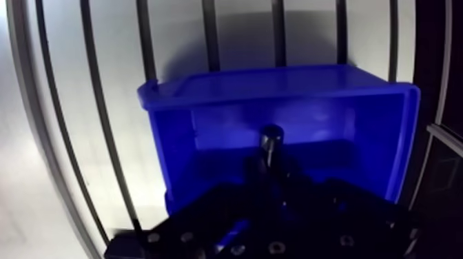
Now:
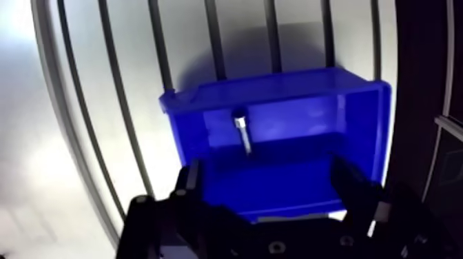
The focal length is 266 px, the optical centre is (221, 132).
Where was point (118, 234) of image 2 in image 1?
[93, 241]
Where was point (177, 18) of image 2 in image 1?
out of view
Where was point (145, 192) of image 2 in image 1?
[121, 198]
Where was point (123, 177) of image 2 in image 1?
[98, 180]
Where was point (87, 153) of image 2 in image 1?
[59, 151]
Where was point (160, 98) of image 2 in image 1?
[139, 90]
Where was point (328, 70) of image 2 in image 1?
[339, 67]
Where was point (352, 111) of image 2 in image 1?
[364, 117]
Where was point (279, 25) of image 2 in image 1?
[286, 11]
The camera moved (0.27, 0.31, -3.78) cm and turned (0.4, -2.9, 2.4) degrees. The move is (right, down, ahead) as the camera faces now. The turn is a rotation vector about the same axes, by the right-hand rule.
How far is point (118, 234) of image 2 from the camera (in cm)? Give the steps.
Same point in image 1: (93, 241)
Lens distortion: too large to triangulate
Depth ≈ 32.7 cm
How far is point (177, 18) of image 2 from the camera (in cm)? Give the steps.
Same point in image 1: out of view, so can't triangulate
Depth ≈ 21.3 cm
